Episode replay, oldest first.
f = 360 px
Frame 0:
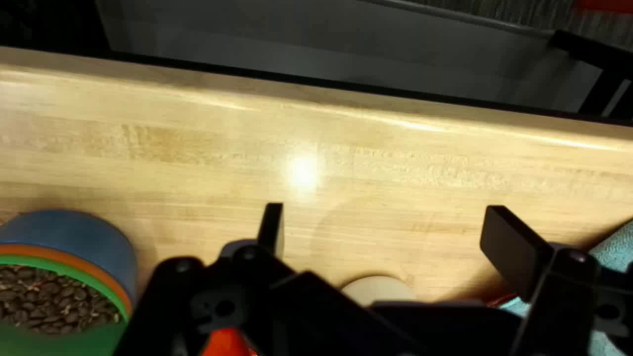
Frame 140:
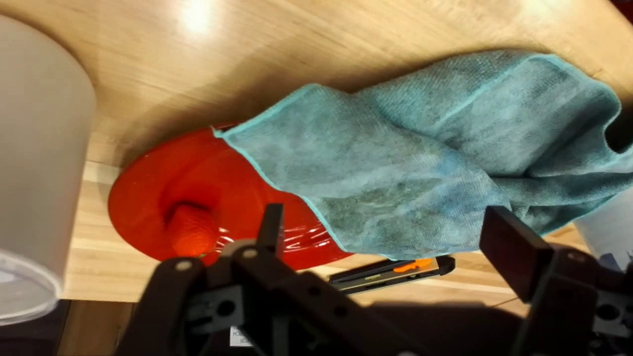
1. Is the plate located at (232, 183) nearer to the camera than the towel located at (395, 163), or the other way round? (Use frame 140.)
The towel.
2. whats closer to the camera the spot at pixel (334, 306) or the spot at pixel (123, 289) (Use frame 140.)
The spot at pixel (334, 306).
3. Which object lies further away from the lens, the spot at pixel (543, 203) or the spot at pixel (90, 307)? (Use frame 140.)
The spot at pixel (90, 307).
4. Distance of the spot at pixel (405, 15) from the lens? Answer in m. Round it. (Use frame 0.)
Roughly 1.13m.
